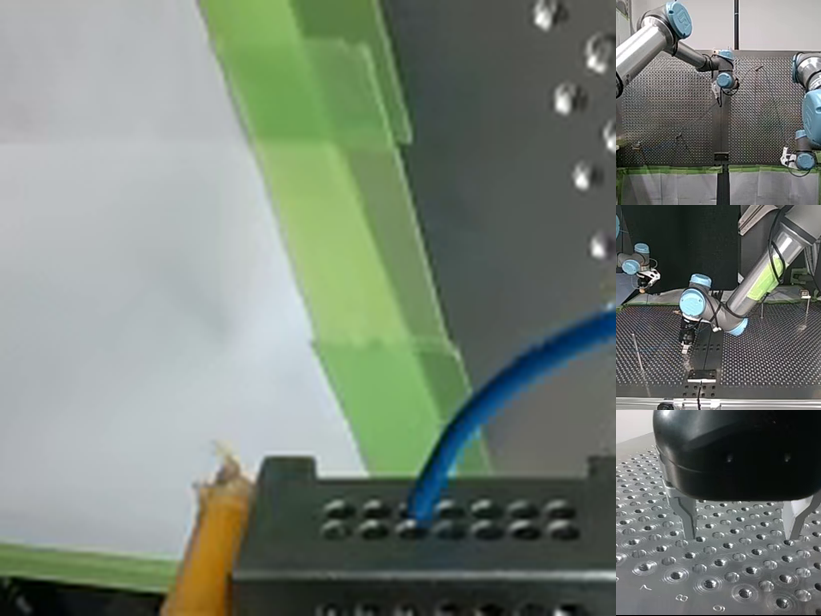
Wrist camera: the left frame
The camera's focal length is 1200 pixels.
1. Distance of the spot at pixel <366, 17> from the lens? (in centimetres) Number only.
26.0
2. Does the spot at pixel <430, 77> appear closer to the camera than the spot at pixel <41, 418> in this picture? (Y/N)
Y.
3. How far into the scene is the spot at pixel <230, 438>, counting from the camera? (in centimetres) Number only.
39.0
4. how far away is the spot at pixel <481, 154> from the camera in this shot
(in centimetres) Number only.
27.2
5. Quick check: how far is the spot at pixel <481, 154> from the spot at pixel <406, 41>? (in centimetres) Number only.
3.1
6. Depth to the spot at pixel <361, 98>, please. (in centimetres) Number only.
27.5
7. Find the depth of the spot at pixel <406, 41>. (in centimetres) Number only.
26.0
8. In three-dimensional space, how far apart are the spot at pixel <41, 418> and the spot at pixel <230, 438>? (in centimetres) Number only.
8.3
